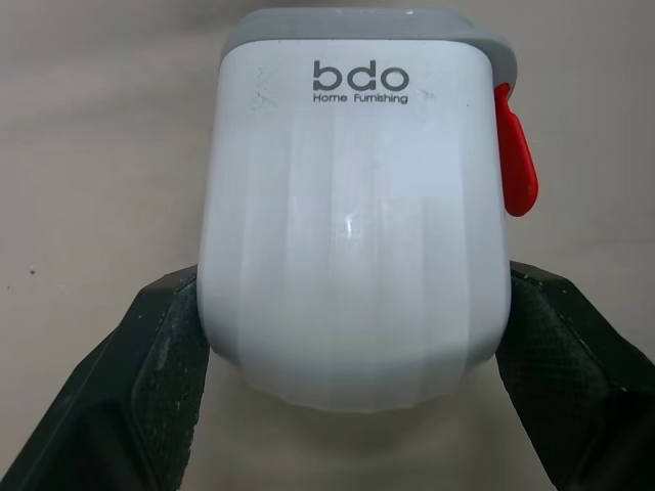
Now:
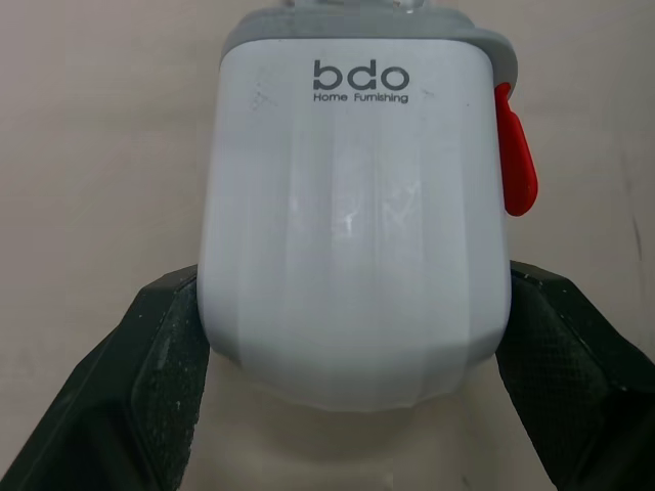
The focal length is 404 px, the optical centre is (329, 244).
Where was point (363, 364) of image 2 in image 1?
moved
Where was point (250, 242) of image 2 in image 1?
moved
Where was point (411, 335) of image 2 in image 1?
moved
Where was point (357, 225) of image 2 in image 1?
moved
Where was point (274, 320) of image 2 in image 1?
moved
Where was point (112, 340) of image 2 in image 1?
on the gripper
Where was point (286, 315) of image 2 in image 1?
moved
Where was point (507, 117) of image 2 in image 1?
on the gripper
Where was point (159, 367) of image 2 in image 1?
on the gripper
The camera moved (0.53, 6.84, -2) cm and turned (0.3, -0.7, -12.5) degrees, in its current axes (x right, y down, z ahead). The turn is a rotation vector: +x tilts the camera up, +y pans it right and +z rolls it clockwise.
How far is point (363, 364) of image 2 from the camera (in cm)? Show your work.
Same point in image 1: it moved, so can't triangulate
Depth ≈ 6.7 cm
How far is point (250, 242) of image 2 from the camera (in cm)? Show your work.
Same point in image 1: it moved, so can't triangulate
Depth ≈ 7.3 cm
